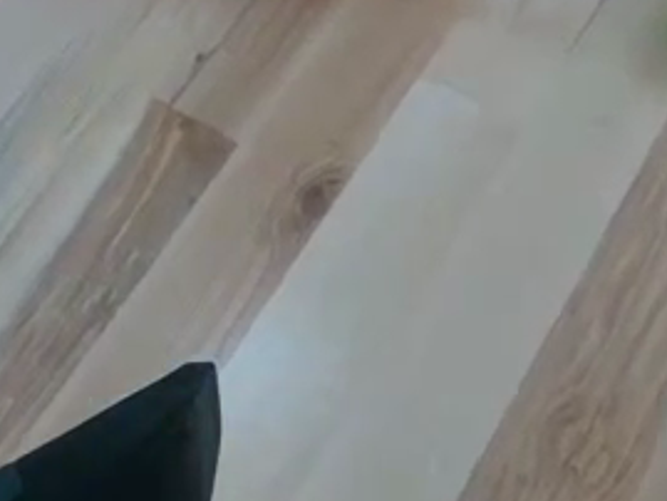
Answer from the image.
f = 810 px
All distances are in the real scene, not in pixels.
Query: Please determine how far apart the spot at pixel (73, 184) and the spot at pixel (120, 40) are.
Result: The distance is about 0.064 m.
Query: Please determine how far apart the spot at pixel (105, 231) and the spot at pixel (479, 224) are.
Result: The distance is about 0.135 m.
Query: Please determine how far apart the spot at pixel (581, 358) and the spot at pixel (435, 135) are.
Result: The distance is about 0.096 m.
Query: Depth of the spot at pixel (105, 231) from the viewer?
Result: 0.295 m.
